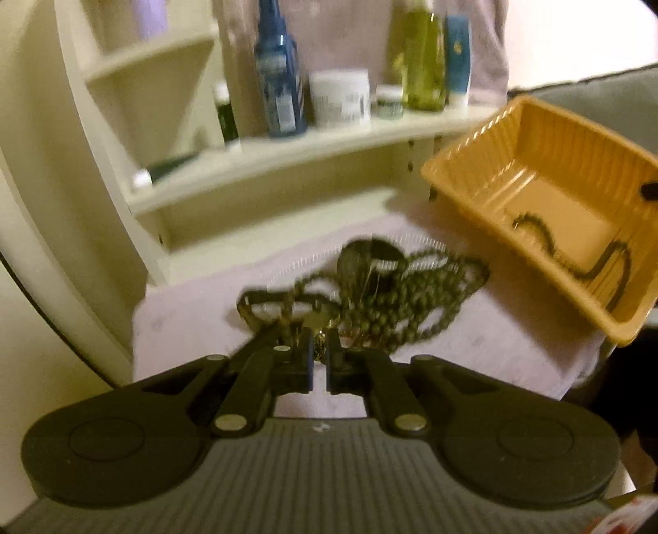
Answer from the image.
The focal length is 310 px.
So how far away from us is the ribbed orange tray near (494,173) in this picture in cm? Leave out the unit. 32.8
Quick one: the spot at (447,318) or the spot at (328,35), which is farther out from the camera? spot at (328,35)
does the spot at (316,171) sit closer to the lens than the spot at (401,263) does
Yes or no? No
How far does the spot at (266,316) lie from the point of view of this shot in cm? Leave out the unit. 22.8
